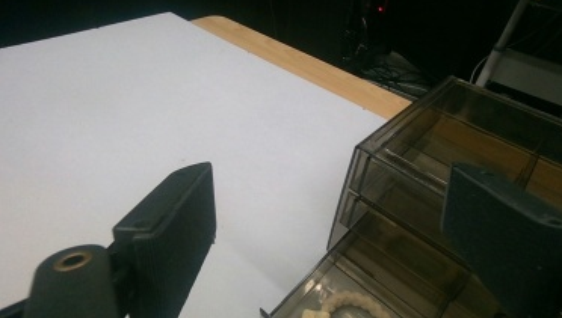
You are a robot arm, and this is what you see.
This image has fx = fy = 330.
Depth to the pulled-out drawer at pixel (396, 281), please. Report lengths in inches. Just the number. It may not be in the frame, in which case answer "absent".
8.4
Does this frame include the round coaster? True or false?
false
